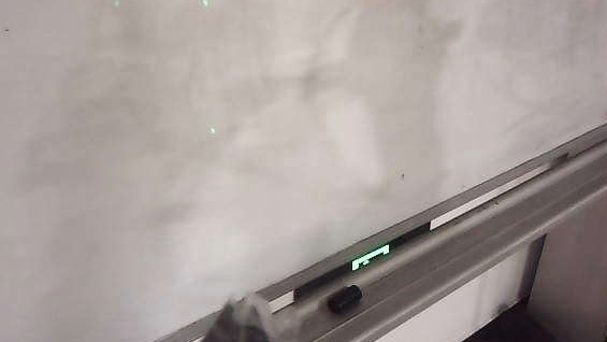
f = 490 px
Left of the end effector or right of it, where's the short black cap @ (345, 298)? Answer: Right
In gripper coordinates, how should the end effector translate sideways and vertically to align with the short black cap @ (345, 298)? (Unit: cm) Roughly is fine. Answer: Right: 7 centimeters and down: 29 centimeters
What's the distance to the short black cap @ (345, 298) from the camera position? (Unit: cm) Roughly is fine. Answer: 47 centimeters
